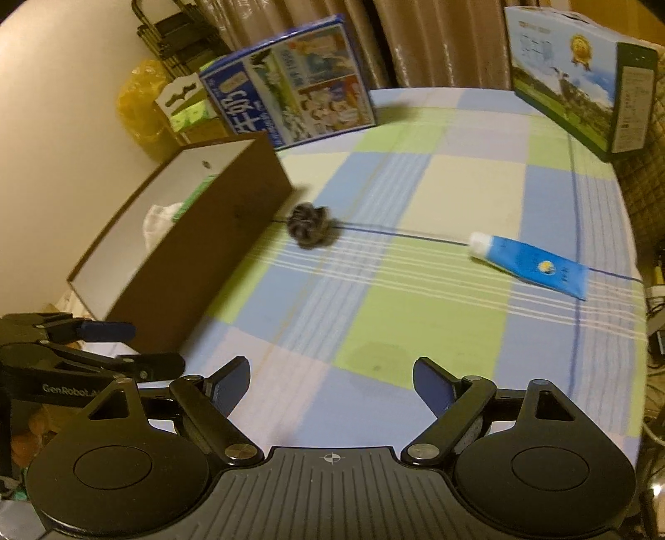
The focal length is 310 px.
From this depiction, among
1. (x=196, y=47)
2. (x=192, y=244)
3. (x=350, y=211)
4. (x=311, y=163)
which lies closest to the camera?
(x=192, y=244)

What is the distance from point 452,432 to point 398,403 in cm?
19.0

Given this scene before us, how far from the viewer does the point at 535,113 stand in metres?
0.400

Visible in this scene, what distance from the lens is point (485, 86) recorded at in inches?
43.83

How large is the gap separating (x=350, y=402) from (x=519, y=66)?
609mm

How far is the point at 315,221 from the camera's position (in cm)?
36.3

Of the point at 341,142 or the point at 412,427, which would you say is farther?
the point at 341,142

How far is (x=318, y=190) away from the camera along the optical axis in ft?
1.470

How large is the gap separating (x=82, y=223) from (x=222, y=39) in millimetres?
1440

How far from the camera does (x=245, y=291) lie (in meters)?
0.377

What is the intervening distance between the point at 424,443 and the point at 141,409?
0.069m

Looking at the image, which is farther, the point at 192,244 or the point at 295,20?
the point at 295,20

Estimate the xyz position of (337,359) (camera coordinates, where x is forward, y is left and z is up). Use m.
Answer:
(0.283, -0.006, -0.068)

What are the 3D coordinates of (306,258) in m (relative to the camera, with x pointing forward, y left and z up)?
(0.376, 0.030, 0.032)

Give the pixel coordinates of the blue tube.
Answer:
(528, 264)

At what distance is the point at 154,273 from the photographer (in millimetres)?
302

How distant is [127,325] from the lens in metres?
0.238

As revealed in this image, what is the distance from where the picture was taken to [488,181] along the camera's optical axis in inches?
13.71
